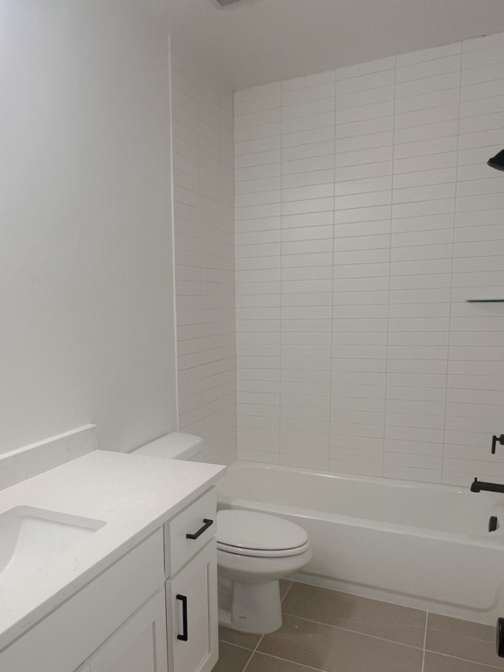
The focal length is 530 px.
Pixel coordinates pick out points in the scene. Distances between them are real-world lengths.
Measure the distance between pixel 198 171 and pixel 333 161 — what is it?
75 centimetres

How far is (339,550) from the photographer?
2492mm

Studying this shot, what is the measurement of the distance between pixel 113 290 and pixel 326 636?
1.64 metres

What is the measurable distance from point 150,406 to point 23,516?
943 millimetres

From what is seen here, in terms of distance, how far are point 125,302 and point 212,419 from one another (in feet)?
3.49

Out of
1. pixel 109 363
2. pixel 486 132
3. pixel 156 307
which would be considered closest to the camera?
pixel 109 363

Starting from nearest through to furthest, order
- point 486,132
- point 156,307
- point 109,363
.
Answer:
1. point 109,363
2. point 156,307
3. point 486,132

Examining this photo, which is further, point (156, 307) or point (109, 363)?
point (156, 307)

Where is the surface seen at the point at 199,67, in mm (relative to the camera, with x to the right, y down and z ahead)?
(-289, -1280, 2676)

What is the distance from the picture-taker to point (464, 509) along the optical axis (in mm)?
2785

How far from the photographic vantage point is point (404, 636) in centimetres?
219

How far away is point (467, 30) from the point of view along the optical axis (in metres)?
2.67

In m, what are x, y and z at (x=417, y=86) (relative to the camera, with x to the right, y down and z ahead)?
(0.74, -1.18, 2.85)

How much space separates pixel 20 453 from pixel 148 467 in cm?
39

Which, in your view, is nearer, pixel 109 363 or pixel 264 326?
pixel 109 363

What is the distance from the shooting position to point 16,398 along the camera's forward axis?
1425 millimetres

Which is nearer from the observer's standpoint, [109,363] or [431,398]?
[109,363]

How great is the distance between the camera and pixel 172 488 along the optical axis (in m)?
1.41

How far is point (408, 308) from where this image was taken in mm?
2914

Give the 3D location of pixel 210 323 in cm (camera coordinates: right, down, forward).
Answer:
(-25, -5, 280)

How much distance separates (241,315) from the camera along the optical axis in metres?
3.18

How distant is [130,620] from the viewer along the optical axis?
1136 millimetres

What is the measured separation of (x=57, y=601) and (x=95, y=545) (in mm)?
180
